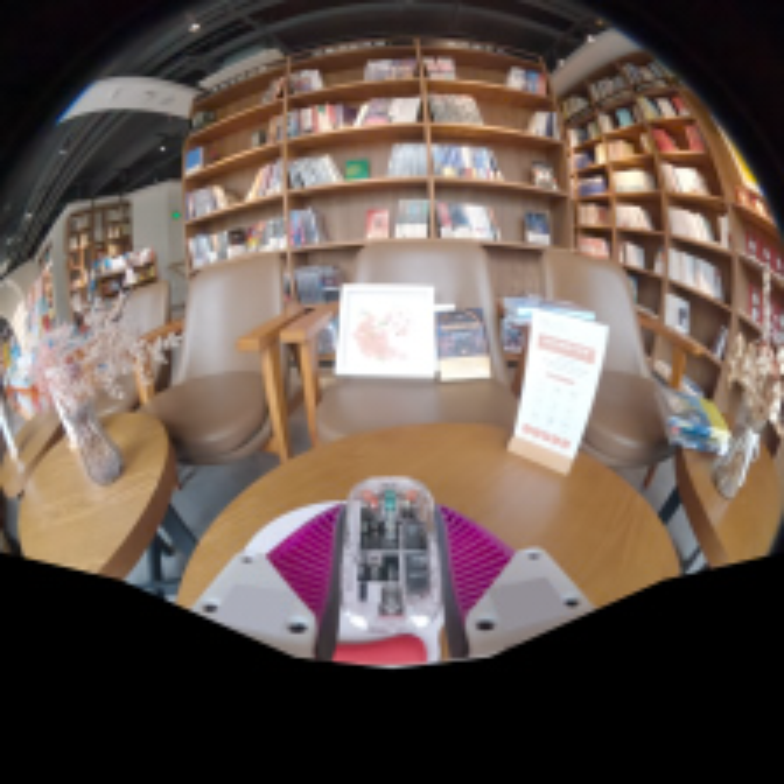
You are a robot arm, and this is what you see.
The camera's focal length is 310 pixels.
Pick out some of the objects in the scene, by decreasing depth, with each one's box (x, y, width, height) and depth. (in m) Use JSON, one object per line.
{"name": "book", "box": [364, 210, 24, 28], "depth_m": 1.838}
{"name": "book", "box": [525, 210, 28, 35], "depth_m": 1.614}
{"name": "book", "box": [343, 158, 28, 24], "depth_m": 1.614}
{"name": "book", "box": [396, 200, 34, 38], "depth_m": 1.598}
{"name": "book", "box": [532, 161, 24, 28], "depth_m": 1.397}
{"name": "brown leather chair", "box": [94, 280, 78, 136], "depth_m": 0.998}
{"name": "brown leather chair", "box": [280, 238, 238, 206], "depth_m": 0.953}
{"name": "white framed picture", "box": [336, 284, 102, 94], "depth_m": 0.937}
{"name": "book", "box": [438, 308, 52, 74], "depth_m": 0.898}
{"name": "brown leather chair", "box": [140, 256, 161, 210], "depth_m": 0.835}
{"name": "brown leather chair", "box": [542, 248, 158, 221], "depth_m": 0.618}
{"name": "white sign with wooden base", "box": [508, 312, 101, 164], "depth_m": 0.354}

